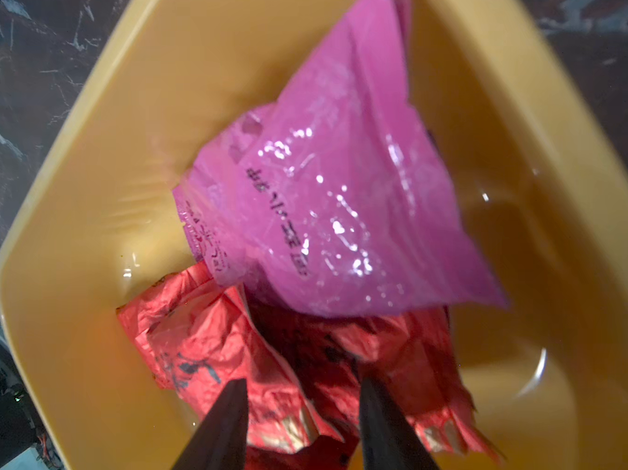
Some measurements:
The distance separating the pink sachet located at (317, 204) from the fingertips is 6.1 cm.
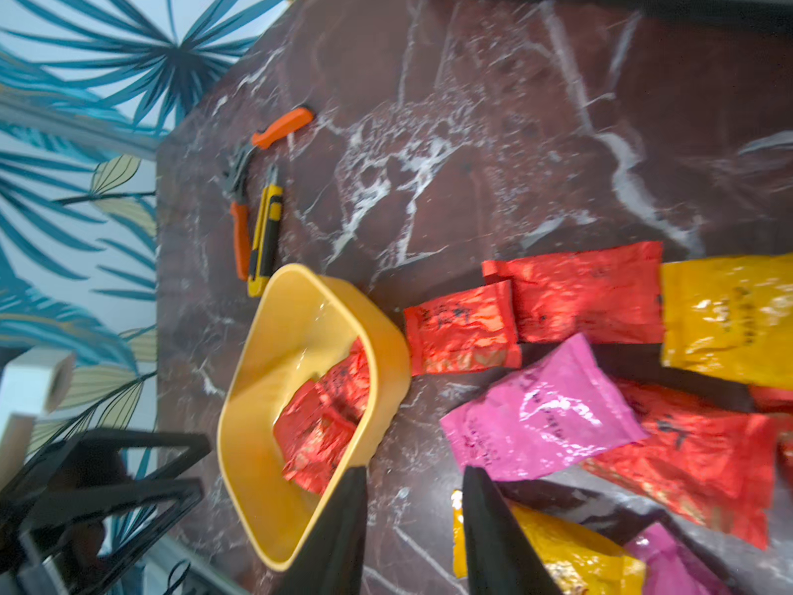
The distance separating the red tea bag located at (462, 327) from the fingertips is 15.8 cm.
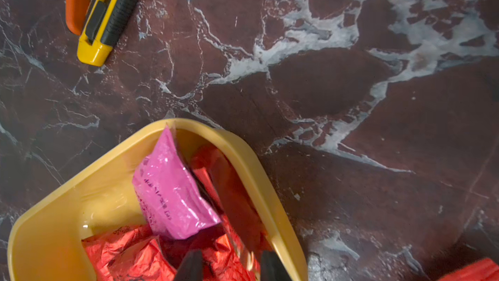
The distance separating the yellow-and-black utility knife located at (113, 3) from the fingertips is 21.4 cm.
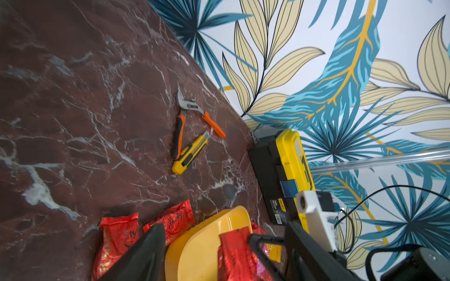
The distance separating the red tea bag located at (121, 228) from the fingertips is 23.7 cm.
